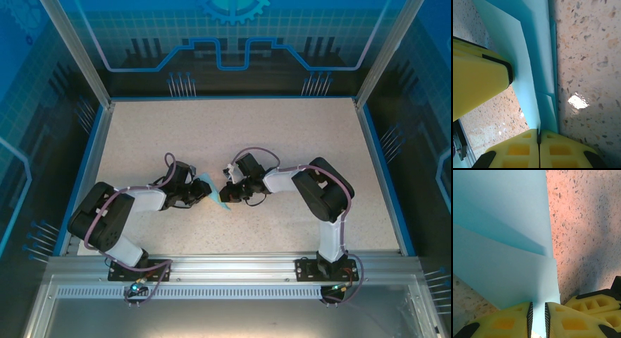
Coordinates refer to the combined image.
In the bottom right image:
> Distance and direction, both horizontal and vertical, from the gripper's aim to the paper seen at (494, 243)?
left: 0.9 inches, up: 1.9 inches
